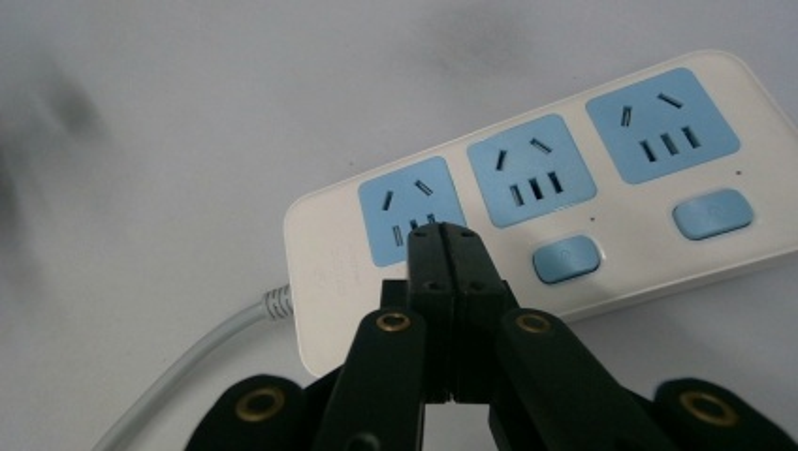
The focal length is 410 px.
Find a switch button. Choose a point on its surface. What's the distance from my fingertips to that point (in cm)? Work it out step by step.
Where the fingertips would meet: at (430, 249), depth ≈ 11.2 cm
Switch button: at (567, 260), depth ≈ 12.2 cm
Forward = object depth - fingertip depth = 12.2 - 11.2 = 1.0 cm
Right of the fingertips ≈ 4.2 cm
Down from the fingertips ≈ 0.4 cm
Straight-line distance = sqrt(forward^2 + right^2 + down^2) = sqrt(1.0^2 + 4.2^2 + 0.4^2) = 4.3 cm
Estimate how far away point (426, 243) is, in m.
0.092
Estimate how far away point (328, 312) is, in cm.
14.0
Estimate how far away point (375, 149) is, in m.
0.192
